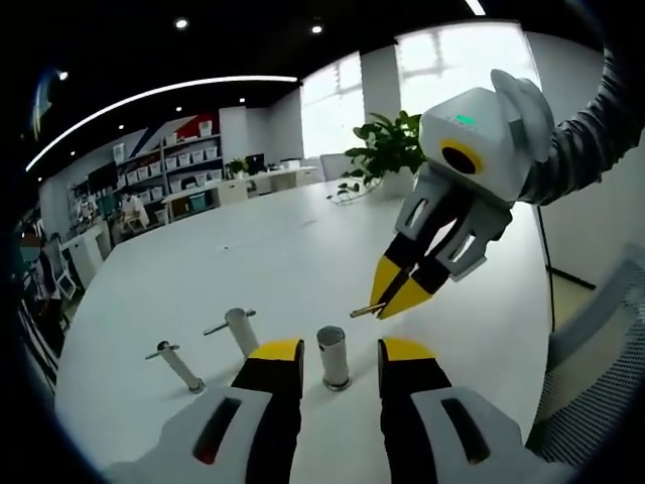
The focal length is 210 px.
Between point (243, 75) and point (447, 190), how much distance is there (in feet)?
15.788

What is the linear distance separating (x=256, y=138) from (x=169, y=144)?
2.201 m

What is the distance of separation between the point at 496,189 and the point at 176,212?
495.7 centimetres

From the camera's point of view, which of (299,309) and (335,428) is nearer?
(335,428)

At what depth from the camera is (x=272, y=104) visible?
441.2 centimetres

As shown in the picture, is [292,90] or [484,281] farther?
[292,90]

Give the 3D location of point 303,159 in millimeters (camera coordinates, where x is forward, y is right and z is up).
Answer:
(3996, -650, 1745)

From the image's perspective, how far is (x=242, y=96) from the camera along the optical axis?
393.5 centimetres

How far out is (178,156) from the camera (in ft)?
11.050

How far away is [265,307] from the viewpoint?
10.43 inches

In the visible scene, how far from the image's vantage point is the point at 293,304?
0.888 feet

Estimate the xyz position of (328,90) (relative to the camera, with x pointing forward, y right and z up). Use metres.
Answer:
(3.088, -0.150, 2.815)

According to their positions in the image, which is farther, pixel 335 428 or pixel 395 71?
pixel 395 71

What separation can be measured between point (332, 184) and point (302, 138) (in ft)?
11.040

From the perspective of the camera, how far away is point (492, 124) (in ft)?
0.229

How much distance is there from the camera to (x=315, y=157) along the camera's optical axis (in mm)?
3801

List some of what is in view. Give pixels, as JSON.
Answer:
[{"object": "cotter pin", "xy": [363, 312]}]

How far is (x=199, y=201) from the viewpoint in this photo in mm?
3714
